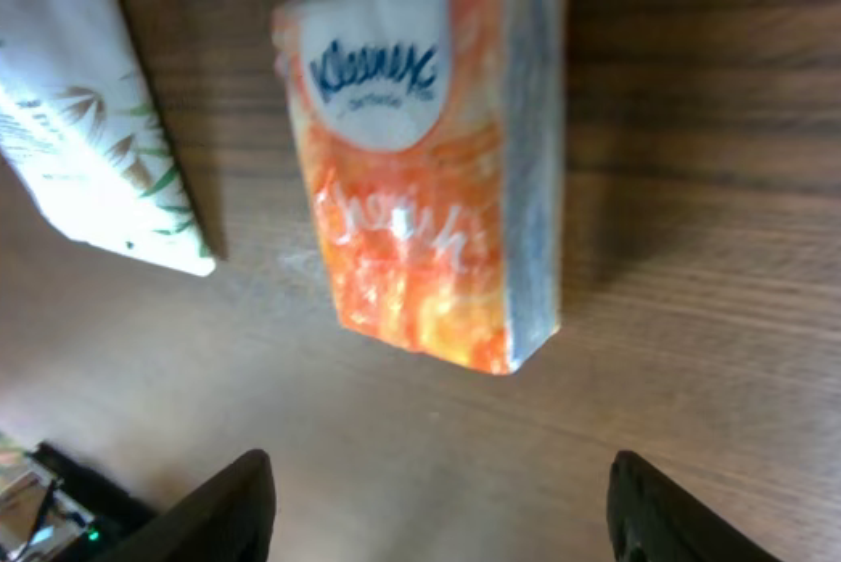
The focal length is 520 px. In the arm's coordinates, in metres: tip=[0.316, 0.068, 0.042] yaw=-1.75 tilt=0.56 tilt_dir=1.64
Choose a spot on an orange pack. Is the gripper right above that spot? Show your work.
Orange pack: pixel (423, 78)
Where the gripper would land: (542, 332)
Error right in the picture ≈ -0.018 m
Error up in the picture ≈ 0.064 m
Picture right, in the arm's axes = (cos(yaw), sin(yaw)) = (cos(-1.75), sin(-1.75)) = (-0.178, -0.984)
Picture up, in the arm's axes = (-sin(yaw), cos(yaw)) = (0.984, -0.178)
Move = error right × picture right + error up × picture up = -0.018 × (-0.178, -0.984) + 0.064 × (0.984, -0.178) = (0.066, 0.006) m
Goal = tip + move = (0.316, 0.068) + (0.066, 0.006) = (0.382, 0.074) m
Distance to move = √(0.066² + 0.006²) = 0.066 m
Lined up (within 0.02 m)? 0.066 ≥ 0.02, so no
